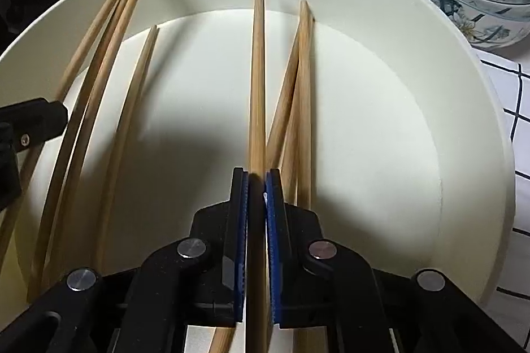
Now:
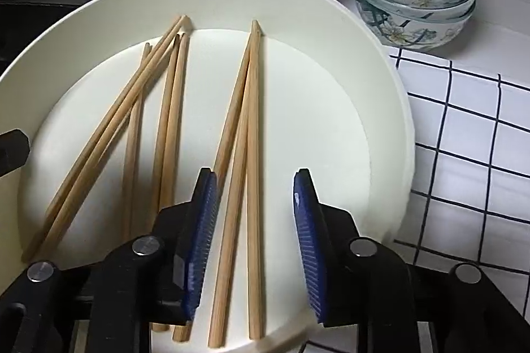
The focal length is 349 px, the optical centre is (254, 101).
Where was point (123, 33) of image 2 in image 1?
[151, 7]
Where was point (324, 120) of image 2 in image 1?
[386, 125]
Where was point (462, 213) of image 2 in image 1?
[526, 242]
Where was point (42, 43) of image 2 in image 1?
[53, 16]
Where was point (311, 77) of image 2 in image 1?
[371, 71]
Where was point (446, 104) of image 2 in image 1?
[516, 114]
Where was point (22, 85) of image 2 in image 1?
[28, 64]
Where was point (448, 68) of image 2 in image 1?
[518, 73]
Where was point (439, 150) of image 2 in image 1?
hidden
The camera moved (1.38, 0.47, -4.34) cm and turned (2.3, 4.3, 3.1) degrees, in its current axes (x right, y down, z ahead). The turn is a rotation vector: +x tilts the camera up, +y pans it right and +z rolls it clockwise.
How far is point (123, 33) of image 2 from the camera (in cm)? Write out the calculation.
Match in image 1: (151, 7)
Lens distortion: too large to triangulate
Depth ≈ 29.7 cm
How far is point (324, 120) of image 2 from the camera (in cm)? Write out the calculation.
Match in image 1: (386, 125)
Lens distortion: too large to triangulate
Depth ≈ 23.7 cm
